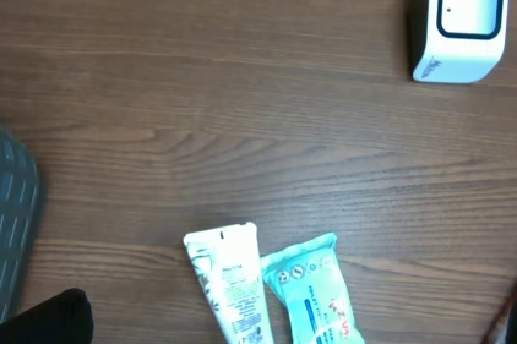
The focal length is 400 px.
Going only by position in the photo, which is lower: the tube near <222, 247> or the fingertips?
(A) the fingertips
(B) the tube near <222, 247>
(A) the fingertips

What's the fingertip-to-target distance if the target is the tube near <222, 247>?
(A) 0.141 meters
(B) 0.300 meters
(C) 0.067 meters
(B) 0.300 meters

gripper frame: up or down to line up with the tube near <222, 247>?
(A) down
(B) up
(A) down

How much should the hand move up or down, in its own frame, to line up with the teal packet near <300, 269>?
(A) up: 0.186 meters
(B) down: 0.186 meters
(B) down: 0.186 meters

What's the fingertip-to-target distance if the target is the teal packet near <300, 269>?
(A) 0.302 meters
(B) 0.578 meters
(A) 0.302 meters

